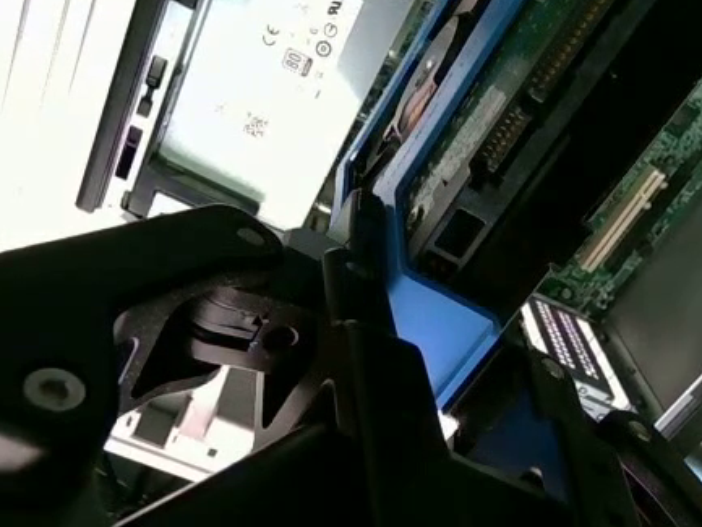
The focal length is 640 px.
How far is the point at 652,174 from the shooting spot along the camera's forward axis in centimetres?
43.4

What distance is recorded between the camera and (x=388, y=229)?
5.72 inches

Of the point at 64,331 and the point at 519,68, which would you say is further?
the point at 519,68

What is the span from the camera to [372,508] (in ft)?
0.224

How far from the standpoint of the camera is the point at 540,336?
42.4 cm

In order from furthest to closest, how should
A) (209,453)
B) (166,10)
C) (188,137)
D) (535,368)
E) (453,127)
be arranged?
(209,453) → (188,137) → (166,10) → (453,127) → (535,368)

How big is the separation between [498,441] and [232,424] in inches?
12.06

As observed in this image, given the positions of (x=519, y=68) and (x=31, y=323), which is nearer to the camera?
(x=31, y=323)

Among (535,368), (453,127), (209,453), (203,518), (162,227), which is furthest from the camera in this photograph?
(209,453)

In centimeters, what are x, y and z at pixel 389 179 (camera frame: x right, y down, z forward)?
(1.0, -2.1, 16.6)

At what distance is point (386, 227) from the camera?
0.481ft

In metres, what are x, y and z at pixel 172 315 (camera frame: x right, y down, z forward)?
(-0.028, 0.008, 0.101)

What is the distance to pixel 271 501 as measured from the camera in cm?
7.2

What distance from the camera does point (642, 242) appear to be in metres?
0.467

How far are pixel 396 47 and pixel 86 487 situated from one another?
0.843ft

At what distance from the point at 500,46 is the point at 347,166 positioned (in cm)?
8.8

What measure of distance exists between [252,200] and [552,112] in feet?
0.705

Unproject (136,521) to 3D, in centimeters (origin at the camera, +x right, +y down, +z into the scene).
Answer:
(-2.2, 2.7, 6.5)

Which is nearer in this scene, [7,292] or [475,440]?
[7,292]

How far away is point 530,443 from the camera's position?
10.6 centimetres

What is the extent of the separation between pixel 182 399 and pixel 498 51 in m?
0.495

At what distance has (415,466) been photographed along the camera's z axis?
0.249 feet

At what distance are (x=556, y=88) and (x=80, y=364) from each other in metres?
0.093
